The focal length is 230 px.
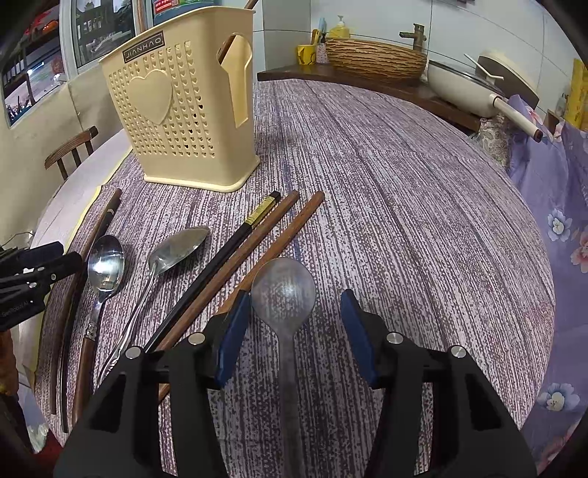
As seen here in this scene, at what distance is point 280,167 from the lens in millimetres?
215

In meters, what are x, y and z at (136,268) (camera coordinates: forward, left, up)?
(0.140, 0.120, -0.024)

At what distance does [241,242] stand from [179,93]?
0.401 feet

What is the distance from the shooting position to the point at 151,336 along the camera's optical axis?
109 millimetres

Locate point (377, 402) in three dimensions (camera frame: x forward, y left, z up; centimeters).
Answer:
(8.7, -4.2, -8.4)

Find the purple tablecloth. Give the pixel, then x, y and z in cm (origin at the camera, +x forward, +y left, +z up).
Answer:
(423, 221), at (16.8, -10.8, 1.4)

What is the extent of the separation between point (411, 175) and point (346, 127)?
0.415ft

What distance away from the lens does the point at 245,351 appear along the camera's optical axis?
0.354 ft

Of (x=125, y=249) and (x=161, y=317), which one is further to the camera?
(x=125, y=249)

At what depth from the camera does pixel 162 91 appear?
12.2cm

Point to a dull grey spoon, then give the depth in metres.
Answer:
[285, 294], 0.116 metres

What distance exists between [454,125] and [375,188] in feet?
1.981

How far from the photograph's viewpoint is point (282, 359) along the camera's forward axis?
10.5cm

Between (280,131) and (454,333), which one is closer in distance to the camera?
(454,333)

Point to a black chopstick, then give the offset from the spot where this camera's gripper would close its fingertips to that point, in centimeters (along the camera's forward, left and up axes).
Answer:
[215, 264], offset (1.0, 5.2, 1.9)

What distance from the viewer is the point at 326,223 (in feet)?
0.547

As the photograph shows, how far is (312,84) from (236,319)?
56.3 cm

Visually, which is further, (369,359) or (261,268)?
(261,268)

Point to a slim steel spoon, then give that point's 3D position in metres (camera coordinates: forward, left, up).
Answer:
[176, 246], at (0.141, 0.081, -0.006)

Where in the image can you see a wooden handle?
(85,373)

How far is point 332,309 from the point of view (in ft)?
0.406

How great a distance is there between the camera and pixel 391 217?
6.72 inches
